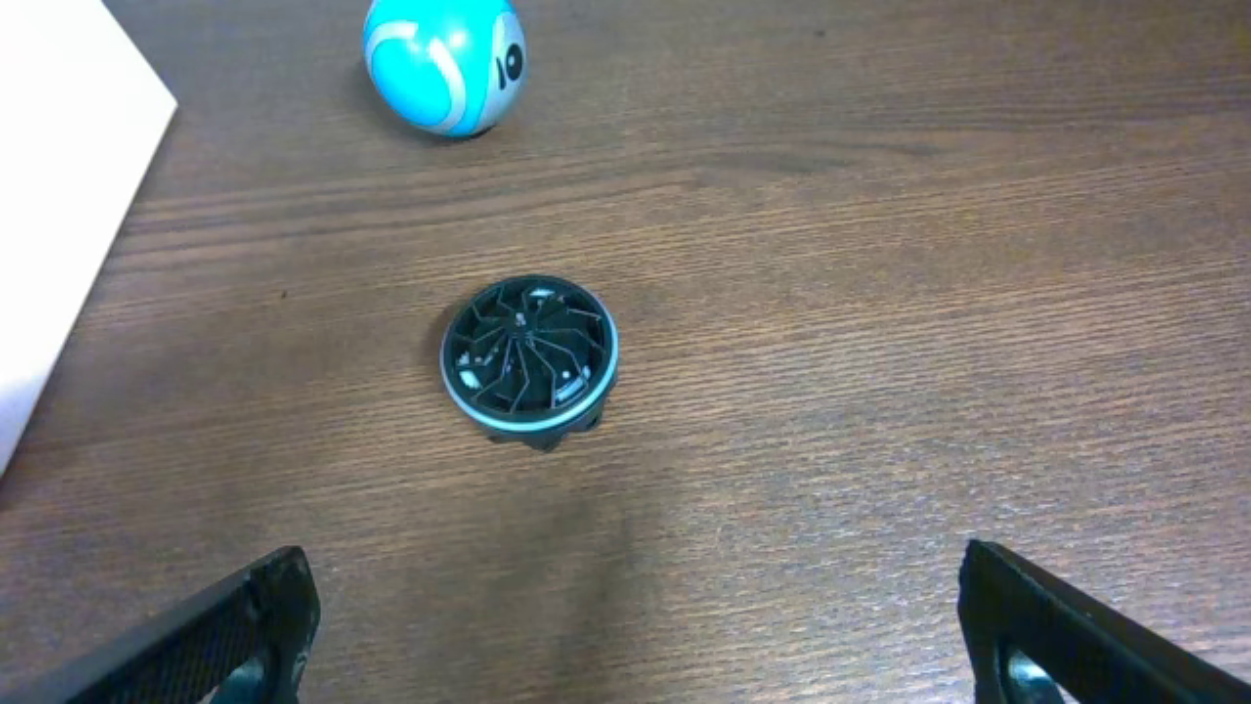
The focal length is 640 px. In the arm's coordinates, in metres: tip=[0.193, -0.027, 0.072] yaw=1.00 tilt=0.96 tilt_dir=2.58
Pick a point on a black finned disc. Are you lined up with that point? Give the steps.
Black finned disc: at (528, 360)
Going straight down, the gripper lands at: (626, 643)
Offset right in the image ≈ -0.028 m
Offset up in the image ≈ 0.073 m
Image right, in the arm's axes = (cos(yaw), sin(yaw)) = (cos(1.00), sin(1.00)) = (0.540, 0.841)
Image up, in the arm's axes = (-sin(yaw), cos(yaw)) = (-0.841, 0.540)
Move = offset right × image right + offset up × image up = -0.028 × (0.540, 0.841) + 0.073 × (-0.841, 0.540) = (-0.077, 0.016) m
Goal = tip + move = (0.193, -0.027) + (-0.077, 0.016) = (0.116, -0.011) m
Distance to move = √((-0.077)² + 0.016²) = 0.079 m
Lined up (within 0.02 m)? 0.079 ≥ 0.02, so no
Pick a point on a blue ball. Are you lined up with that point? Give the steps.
Blue ball: at (444, 45)
Going straight down, the gripper lands at: (626, 643)
Offset right in the image ≈ -0.063 m
Offset up in the image ≈ 0.183 m
Image right, in the arm's axes = (cos(yaw), sin(yaw)) = (cos(1.00), sin(1.00)) = (0.540, 0.841)
Image up, in the arm's axes = (-sin(yaw), cos(yaw)) = (-0.841, 0.540)
Move = offset right × image right + offset up × image up = -0.063 × (0.540, 0.841) + 0.183 × (-0.841, 0.540) = (-0.188, 0.046) m
Goal = tip + move = (0.193, -0.027) + (-0.188, 0.046) = (0.005, 0.019) m
Distance to move = √((-0.188)² + 0.046²) = 0.194 m
Lined up (within 0.02 m)? 0.194 ≥ 0.02, so no
